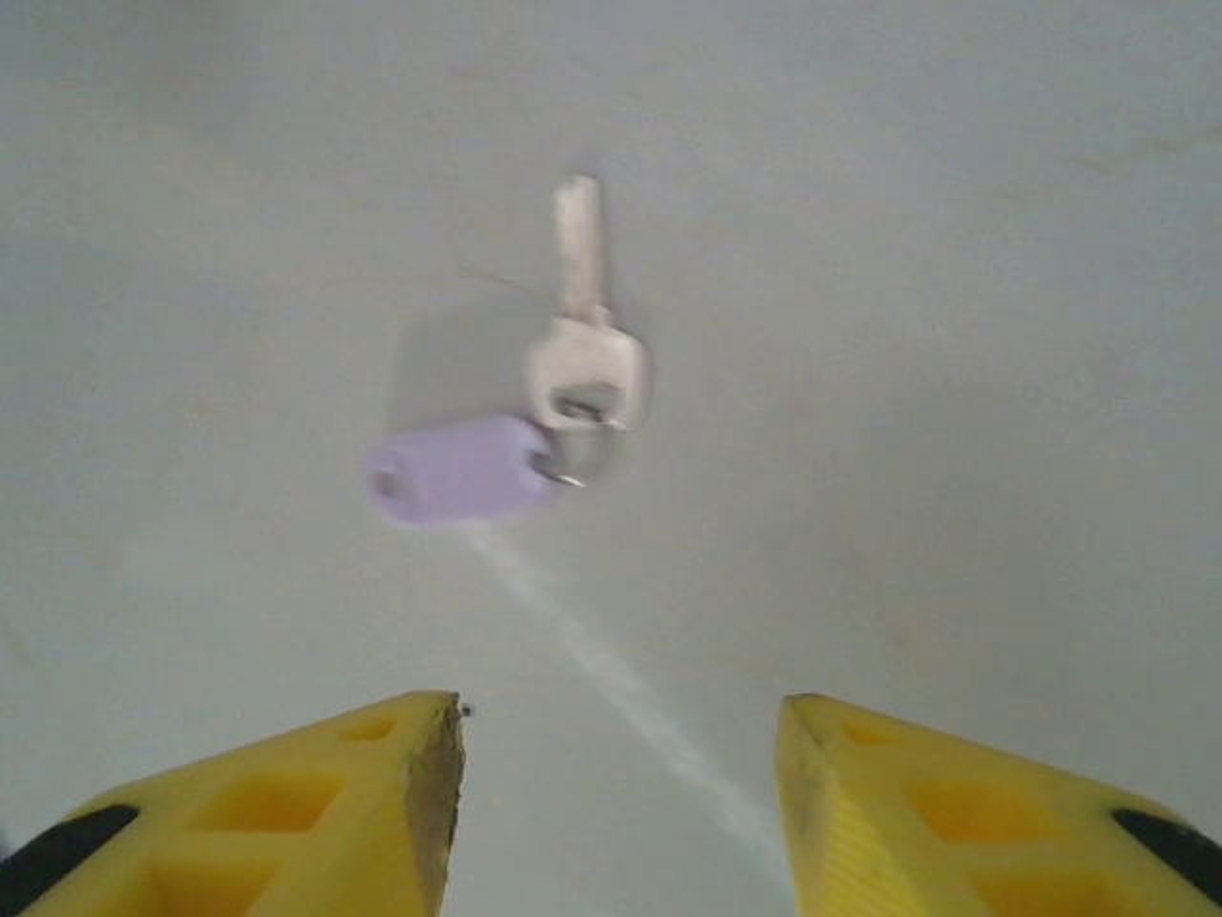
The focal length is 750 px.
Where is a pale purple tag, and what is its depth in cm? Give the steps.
Position in the image: (459, 470)
Opposite edges: (453, 425), (469, 518)
Size in pixels = √((469 - 453)² + (518 - 425)²) = 94 px
Real size ≈ 2.1 cm
Distance from the camera = focal length · real size / size in pixels = 750 · 2.1 / 94 = 16.8 cm
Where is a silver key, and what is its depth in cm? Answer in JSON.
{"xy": [583, 354], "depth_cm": 15.9}
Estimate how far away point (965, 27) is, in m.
0.129
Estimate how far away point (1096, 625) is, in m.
0.125
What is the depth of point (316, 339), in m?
0.187
